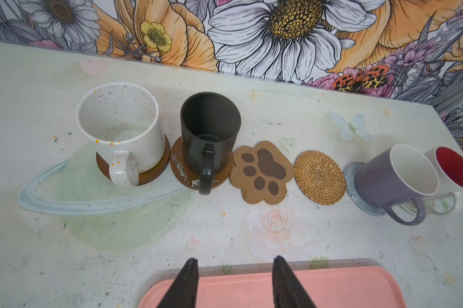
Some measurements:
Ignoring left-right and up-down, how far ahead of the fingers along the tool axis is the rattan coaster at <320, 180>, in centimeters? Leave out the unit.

24.9

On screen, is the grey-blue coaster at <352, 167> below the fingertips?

no

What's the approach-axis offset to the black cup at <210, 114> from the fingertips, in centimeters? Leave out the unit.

23.3

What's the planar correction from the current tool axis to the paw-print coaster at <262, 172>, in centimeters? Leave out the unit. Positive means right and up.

[+5.2, -8.2]

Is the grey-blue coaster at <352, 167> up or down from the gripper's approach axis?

down

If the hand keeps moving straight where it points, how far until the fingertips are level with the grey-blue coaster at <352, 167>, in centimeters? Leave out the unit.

28.6

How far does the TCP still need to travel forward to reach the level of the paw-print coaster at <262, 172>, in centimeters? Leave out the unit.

24.0

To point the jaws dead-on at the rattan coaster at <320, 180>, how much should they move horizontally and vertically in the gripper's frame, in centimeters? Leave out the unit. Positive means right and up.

[+16.7, -10.6]

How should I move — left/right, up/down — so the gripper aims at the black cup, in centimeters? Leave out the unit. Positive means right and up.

[-3.7, +1.7]

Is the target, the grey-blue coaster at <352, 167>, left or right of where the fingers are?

right

